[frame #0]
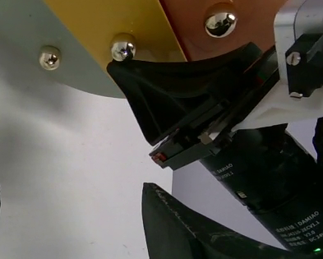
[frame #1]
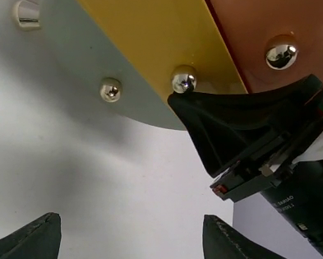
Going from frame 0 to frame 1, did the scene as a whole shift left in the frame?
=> no
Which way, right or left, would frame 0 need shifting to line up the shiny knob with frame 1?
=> right
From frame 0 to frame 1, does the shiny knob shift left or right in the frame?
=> right
